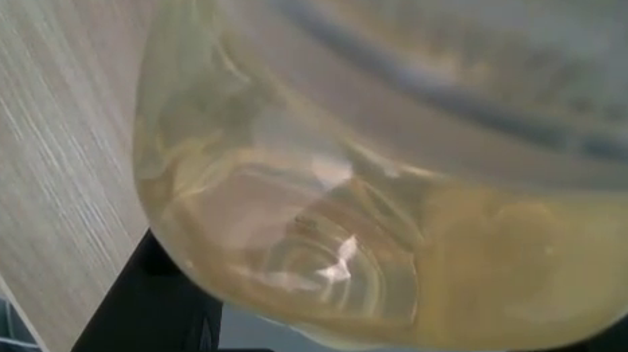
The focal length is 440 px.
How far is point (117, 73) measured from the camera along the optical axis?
1.410ft

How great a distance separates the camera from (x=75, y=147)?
1.299ft

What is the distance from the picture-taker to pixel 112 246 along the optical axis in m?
0.41

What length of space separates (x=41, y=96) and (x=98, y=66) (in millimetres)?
61

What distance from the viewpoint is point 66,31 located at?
1.314ft

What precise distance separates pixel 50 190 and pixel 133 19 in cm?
19.4

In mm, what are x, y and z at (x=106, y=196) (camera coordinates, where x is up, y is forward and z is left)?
(-19, 410, 194)

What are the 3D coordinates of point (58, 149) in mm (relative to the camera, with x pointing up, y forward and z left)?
(23, 385, 227)

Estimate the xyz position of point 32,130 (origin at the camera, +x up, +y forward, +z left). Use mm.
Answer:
(39, 373, 242)

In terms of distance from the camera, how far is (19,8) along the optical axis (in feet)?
1.23

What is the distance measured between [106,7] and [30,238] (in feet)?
0.77

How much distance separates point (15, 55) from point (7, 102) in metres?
0.04

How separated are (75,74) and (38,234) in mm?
149

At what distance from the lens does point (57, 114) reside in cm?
38.8

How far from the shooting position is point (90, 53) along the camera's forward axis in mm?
414

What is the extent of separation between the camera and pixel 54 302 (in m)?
0.37

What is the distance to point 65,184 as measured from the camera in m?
0.39

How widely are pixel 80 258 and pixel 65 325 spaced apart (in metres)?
0.06
